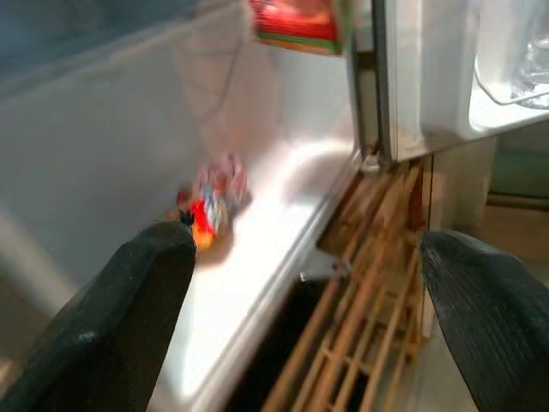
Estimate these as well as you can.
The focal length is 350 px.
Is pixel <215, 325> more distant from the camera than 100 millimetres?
Yes.
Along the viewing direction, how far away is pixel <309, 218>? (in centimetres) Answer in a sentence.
The camera is separated from pixel <309, 218> by 34.0 centimetres.
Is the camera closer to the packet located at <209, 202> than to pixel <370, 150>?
Yes.
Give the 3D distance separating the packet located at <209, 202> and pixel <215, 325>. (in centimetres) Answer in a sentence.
The Euclidean distance from the packet located at <209, 202> to pixel <215, 325> measures 10.7 centimetres.
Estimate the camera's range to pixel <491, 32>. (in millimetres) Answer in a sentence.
From the viewpoint of this photo, pixel <491, 32> is 327 millimetres away.
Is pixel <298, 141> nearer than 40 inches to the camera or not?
Yes.
